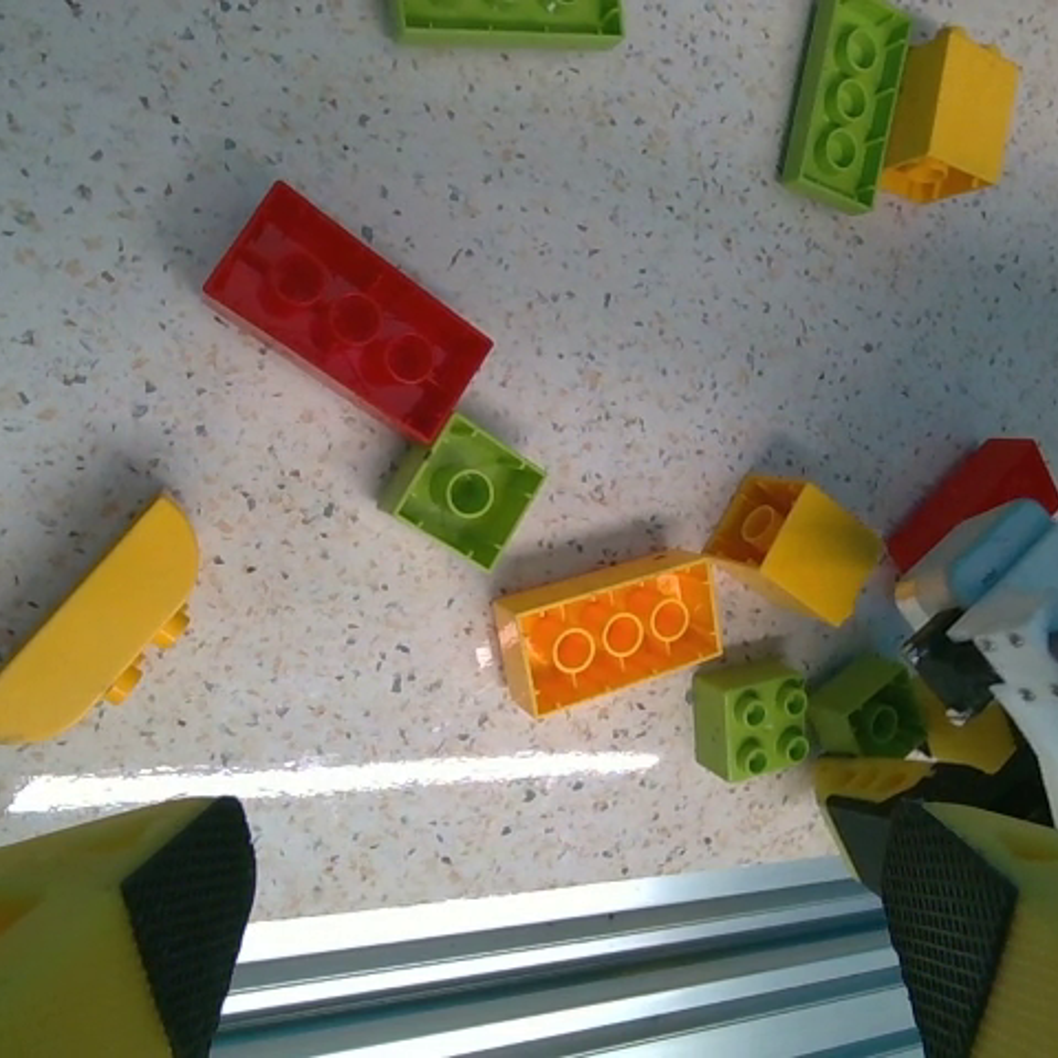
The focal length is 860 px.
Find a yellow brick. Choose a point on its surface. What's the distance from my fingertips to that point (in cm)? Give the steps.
Where the fingertips would meet: pixel (567, 843), depth ≈ 9.3 cm
Yellow brick: pixel (948, 133), depth ≈ 26.4 cm
Forward = object depth − fingertip depth = 26.4 − 9.3 = 17.1 cm
Right of the fingertips ≈ 12.1 cm
Down from the fingertips ≈ -15.7 cm
Straight-line distance = √(forward² + right² + down²) = √(17.1² + 12.1² + (-15.7)²) = 26.2 cm
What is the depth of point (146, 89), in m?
0.202
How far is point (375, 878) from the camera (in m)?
0.251
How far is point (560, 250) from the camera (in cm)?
25.0
